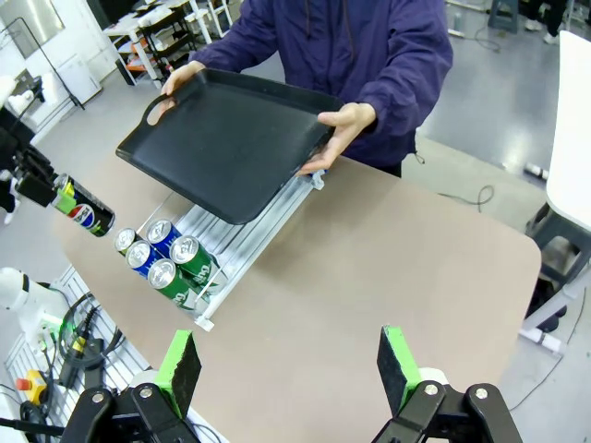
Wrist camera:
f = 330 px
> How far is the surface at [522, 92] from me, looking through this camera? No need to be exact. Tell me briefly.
199 cm from the camera.
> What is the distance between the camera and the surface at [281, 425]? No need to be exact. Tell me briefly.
About 47 cm from the camera.
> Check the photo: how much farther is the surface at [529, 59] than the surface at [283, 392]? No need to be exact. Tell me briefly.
171 cm more distance.
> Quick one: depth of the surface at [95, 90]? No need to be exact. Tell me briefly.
Estimated at 327 cm.
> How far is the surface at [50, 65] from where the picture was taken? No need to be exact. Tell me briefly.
The surface at [50, 65] sits about 277 cm away.
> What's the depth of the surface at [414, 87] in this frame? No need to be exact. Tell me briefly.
I'd say 52 cm.
